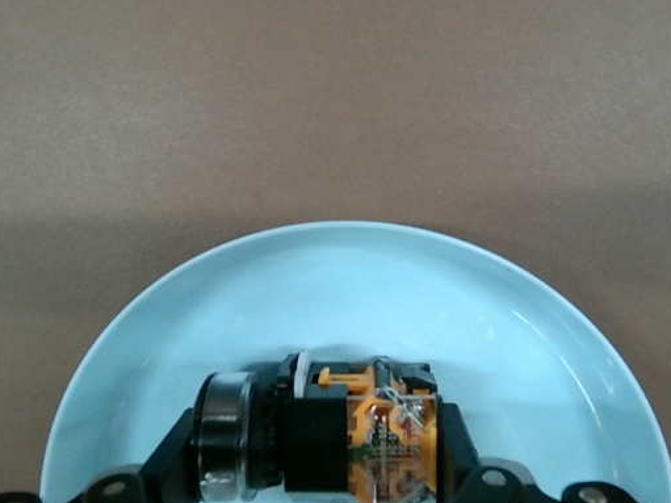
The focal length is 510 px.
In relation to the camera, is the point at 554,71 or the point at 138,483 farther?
the point at 554,71

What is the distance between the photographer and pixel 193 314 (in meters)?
0.16

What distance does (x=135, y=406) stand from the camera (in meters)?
0.17

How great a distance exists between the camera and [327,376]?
145 millimetres

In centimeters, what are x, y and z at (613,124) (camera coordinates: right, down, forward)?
(8.2, -3.8, 14.5)

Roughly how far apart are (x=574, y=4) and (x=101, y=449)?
0.20m

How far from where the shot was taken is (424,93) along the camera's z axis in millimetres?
149

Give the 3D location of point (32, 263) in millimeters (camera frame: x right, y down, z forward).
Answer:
(-99, 4, 169)

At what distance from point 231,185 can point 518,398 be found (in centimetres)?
11.0

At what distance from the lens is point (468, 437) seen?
13.3 cm

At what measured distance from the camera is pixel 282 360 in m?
0.16

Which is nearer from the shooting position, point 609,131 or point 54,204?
point 609,131

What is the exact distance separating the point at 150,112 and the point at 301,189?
5.3cm

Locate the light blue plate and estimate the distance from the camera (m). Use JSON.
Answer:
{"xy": [364, 275], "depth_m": 0.154}

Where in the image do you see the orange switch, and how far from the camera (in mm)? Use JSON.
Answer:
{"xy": [370, 440], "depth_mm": 133}

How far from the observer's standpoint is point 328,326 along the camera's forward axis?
15.8cm

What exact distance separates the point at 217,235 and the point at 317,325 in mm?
42

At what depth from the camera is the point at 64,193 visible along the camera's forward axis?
6.47 inches
